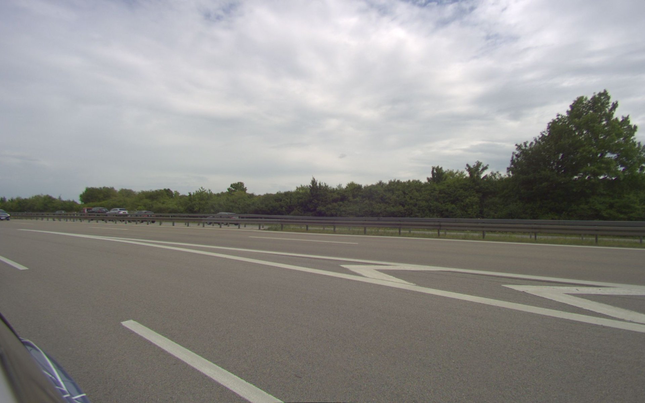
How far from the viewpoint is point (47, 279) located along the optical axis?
6986mm

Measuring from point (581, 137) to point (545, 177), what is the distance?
505 cm

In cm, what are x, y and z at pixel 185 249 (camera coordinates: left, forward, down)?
(467, 1188, 169)

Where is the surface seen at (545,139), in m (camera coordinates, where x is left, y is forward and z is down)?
(-21.48, 31.56, -5.61)

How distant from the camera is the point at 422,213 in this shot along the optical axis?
117 ft

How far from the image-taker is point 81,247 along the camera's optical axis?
42.7 ft

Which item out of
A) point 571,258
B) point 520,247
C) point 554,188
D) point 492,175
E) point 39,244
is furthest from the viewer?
point 492,175

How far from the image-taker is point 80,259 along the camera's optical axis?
980cm

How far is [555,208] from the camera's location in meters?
29.8

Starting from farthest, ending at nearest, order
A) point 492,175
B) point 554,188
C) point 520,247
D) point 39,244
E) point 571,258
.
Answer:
point 492,175 → point 554,188 → point 39,244 → point 520,247 → point 571,258

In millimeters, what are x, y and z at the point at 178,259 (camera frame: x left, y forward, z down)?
(3915, 9474, 1627)

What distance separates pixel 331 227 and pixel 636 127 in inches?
1192

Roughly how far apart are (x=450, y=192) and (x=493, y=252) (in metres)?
26.9

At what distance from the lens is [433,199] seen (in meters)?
36.4

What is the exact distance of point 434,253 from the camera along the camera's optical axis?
1036 cm

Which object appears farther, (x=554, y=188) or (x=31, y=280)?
(x=554, y=188)

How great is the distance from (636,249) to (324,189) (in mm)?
34143

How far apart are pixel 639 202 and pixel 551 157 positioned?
686cm

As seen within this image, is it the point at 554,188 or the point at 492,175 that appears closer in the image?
the point at 554,188

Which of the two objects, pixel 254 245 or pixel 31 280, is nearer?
pixel 31 280

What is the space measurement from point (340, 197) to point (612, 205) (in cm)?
2649

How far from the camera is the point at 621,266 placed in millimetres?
7937

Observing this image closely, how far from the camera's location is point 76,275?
7421 millimetres
